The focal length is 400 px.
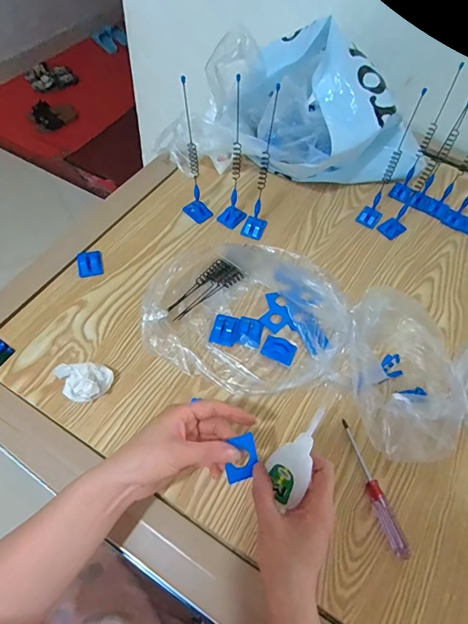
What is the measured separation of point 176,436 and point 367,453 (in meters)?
0.253

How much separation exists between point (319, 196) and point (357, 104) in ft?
0.529

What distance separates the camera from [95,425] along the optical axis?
47.6cm

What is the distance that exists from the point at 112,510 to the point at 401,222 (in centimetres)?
64.0

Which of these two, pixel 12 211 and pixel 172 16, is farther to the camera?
pixel 12 211

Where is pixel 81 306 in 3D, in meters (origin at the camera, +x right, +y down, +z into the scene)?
(-0.216, -0.008, 0.563)

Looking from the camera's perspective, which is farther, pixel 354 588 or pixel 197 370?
pixel 197 370

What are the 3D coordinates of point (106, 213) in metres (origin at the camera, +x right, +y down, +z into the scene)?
(-0.211, -0.163, 0.658)

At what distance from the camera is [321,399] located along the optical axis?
1.707ft

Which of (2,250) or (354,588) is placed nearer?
(354,588)

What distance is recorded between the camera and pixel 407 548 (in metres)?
0.427

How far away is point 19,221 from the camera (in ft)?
5.916

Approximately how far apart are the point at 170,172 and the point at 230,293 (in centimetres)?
29.6

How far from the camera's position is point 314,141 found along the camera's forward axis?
0.702 m

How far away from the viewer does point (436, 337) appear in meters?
0.581

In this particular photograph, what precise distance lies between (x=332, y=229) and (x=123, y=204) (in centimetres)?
36.1

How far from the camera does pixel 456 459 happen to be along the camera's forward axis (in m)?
0.488

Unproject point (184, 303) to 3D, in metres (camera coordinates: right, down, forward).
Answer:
(-0.070, -0.012, 0.564)

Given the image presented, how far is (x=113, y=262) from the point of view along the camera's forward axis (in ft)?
1.991

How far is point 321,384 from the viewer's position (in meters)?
0.524

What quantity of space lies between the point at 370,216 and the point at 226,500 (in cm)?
51.7

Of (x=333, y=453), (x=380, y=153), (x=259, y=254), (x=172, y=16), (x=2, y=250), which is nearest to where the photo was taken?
(x=333, y=453)

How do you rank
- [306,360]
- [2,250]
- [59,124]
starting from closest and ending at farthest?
[306,360] → [2,250] → [59,124]
